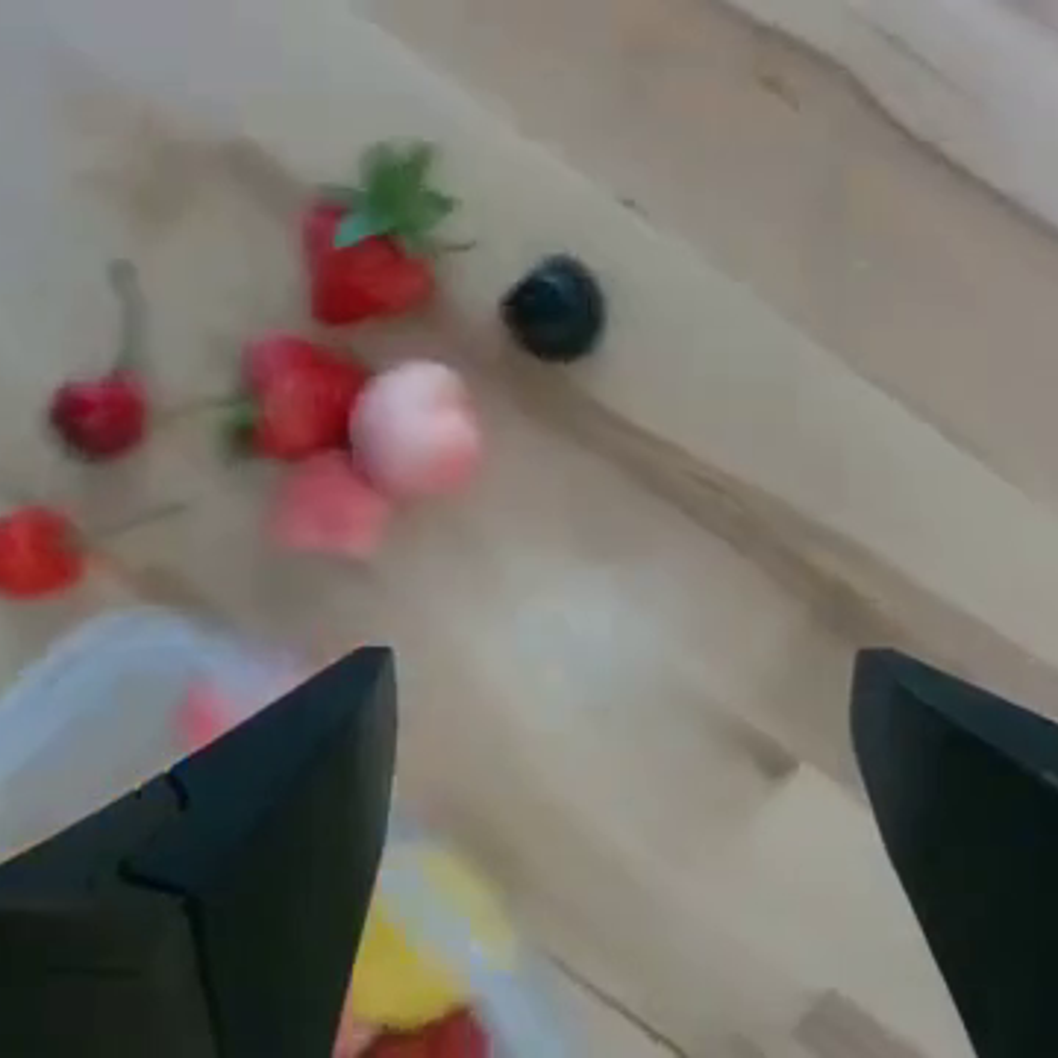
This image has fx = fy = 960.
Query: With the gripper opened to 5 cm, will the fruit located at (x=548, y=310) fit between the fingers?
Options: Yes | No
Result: Yes
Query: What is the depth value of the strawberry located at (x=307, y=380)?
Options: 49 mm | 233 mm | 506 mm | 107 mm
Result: 233 mm
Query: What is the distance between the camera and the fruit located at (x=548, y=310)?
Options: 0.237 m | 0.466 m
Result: 0.237 m
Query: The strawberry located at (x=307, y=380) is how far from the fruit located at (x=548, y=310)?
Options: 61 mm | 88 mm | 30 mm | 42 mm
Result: 61 mm
